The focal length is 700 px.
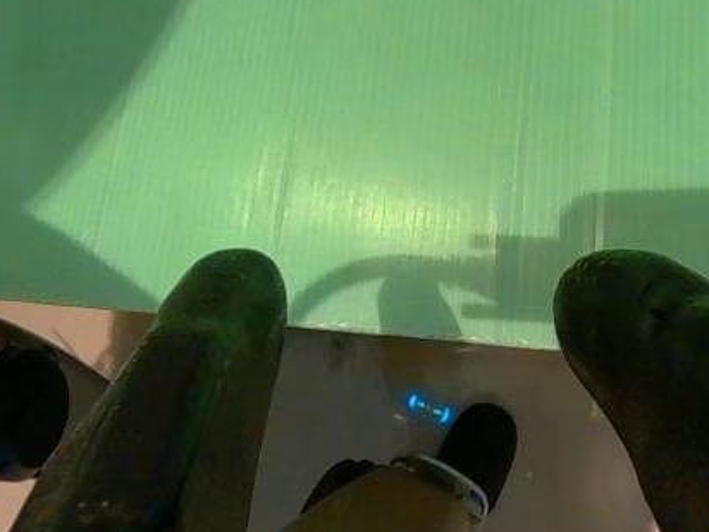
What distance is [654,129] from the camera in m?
0.18

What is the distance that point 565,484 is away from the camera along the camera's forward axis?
0.68 m

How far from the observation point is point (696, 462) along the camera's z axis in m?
0.07

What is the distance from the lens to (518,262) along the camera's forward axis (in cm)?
18.4

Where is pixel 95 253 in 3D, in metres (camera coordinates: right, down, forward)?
(-0.080, -0.004, 0.218)

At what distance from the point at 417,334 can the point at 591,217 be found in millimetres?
55

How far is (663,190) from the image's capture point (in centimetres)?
17.4

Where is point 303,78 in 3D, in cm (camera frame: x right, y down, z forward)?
(-1.5, -5.6, 20.7)

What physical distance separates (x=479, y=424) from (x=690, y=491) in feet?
2.07

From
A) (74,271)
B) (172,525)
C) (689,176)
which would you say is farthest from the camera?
(74,271)

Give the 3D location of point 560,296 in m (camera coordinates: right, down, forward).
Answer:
(0.030, 0.005, 0.102)

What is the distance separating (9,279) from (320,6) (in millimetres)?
131

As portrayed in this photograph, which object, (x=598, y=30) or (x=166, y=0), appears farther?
(x=166, y=0)

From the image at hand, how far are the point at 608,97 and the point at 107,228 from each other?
0.15 meters

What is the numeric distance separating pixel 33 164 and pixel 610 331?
20.2 centimetres

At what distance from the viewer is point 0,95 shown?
23.9 cm

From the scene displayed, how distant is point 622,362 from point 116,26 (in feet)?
0.67

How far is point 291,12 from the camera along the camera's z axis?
21.2 cm

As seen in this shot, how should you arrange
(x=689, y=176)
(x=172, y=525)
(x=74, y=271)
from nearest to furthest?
(x=172, y=525) → (x=689, y=176) → (x=74, y=271)

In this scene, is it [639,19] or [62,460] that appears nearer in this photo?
[62,460]

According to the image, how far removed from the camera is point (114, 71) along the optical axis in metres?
0.23

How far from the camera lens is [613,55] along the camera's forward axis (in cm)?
18.2

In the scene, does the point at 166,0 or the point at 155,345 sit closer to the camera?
the point at 155,345
